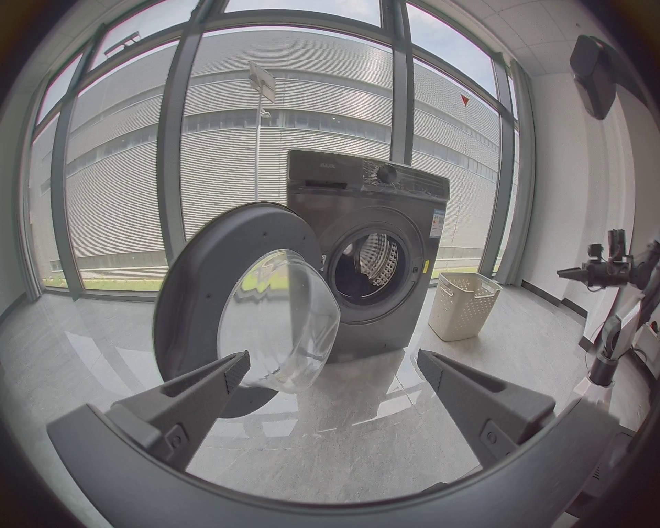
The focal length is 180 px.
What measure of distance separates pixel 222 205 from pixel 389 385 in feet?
4.40

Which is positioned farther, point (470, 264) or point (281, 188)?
point (470, 264)

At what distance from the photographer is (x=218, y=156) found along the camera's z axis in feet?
2.92

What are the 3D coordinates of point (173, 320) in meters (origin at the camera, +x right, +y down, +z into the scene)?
(-0.183, 0.068, 0.164)

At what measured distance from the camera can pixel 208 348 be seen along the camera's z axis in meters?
0.20

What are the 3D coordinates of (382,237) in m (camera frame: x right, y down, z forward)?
(0.190, -0.092, 0.623)

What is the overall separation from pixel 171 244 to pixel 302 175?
3.203 feet

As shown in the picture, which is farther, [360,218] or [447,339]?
[447,339]

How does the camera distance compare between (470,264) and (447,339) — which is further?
(470,264)

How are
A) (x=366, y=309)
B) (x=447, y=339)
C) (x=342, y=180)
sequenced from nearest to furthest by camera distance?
(x=342, y=180), (x=366, y=309), (x=447, y=339)

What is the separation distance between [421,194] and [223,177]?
42.87 inches

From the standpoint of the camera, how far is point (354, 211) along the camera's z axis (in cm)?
52.4

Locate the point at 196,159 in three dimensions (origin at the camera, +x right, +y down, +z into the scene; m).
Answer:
(-0.830, -0.651, 0.859)

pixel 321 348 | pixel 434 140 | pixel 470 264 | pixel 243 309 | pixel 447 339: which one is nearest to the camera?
pixel 243 309

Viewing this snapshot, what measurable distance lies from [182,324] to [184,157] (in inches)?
48.70

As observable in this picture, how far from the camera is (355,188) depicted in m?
0.49

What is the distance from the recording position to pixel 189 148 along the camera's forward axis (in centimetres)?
81.8

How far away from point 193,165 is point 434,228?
4.470 feet

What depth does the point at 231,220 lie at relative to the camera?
223 mm

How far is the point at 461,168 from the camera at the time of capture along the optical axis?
4.031ft

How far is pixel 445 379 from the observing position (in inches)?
2.69

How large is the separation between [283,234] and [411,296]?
2.020 feet

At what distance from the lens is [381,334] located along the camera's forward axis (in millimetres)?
751
